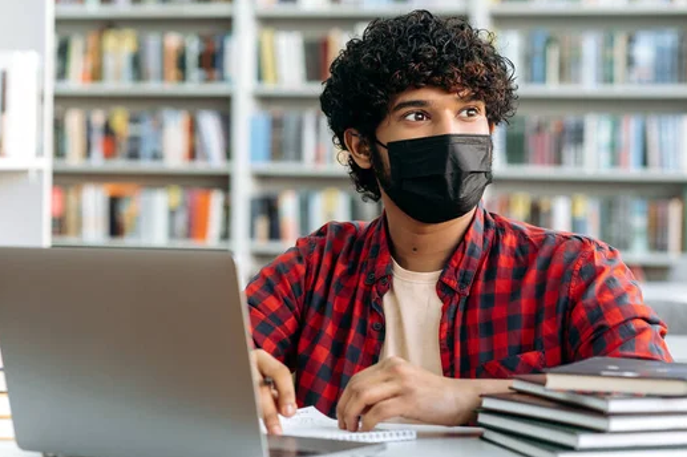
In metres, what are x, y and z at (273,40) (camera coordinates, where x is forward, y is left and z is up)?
(5.04, 0.31, 0.82)

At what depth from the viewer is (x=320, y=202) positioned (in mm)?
5042

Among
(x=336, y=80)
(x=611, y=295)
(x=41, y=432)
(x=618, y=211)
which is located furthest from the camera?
(x=618, y=211)

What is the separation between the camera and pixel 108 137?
17.2ft

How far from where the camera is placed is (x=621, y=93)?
482 centimetres

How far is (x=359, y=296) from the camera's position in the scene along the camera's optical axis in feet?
6.11

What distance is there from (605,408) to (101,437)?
0.54 m

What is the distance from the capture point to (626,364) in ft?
4.34

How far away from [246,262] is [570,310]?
137 inches

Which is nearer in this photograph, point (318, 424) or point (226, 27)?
point (318, 424)

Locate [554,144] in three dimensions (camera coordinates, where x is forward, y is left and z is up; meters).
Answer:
(4.87, -0.89, 0.36)

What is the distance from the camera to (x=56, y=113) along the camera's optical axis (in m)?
5.42

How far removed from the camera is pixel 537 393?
4.36ft

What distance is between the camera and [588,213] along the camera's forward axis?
4.89m

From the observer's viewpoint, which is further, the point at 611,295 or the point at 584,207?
the point at 584,207

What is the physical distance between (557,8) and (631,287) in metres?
3.40

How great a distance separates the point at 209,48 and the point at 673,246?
7.12 ft

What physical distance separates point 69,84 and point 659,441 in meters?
4.39

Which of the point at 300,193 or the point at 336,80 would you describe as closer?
the point at 336,80

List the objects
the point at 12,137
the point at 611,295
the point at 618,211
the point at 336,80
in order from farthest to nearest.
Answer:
the point at 618,211 → the point at 12,137 → the point at 336,80 → the point at 611,295

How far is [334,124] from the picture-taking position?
6.81 feet

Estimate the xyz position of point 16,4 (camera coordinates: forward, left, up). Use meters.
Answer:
(2.64, 0.75, 0.51)

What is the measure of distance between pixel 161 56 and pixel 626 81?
2.03 meters
